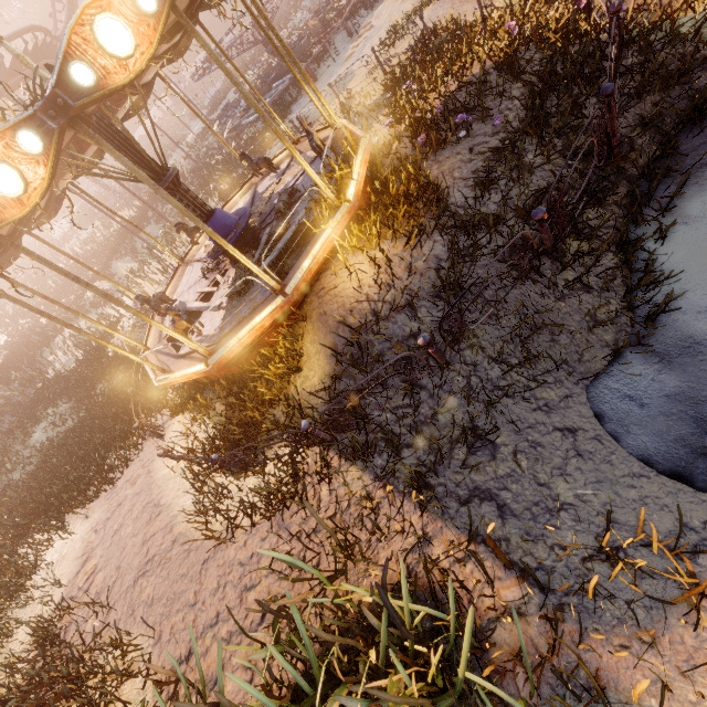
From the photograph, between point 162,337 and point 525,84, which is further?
point 162,337

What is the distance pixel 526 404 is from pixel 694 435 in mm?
1501

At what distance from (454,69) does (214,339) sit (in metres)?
8.49

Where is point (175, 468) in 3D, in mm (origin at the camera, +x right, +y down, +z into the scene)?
(-3598, 2328, 7129)

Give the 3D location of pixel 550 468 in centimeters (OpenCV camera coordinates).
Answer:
(211, 124, 379)

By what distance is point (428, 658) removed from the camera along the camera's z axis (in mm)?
3066

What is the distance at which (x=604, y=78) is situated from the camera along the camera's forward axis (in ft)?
18.0

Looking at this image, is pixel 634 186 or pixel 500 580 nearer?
pixel 500 580

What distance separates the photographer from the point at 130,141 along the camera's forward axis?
720cm

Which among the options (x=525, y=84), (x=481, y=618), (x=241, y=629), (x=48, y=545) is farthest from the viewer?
(x=48, y=545)

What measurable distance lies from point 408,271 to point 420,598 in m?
4.12

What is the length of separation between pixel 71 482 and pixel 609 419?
39.0ft

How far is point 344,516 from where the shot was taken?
4.51 metres

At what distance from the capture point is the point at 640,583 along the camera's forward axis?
2.79 m

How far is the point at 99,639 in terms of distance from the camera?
501 cm

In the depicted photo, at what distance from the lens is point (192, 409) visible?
811cm

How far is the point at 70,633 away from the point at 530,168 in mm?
10129

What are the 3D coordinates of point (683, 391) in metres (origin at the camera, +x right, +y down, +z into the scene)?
(3.42, 0.40, 3.66)

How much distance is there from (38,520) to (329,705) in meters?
9.14

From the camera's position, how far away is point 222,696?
3.29 meters

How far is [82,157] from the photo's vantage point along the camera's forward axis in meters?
7.61

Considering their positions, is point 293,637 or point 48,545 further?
point 48,545

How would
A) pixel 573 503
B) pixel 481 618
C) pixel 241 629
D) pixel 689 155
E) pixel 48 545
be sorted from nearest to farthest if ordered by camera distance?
pixel 481 618 < pixel 573 503 < pixel 241 629 < pixel 689 155 < pixel 48 545
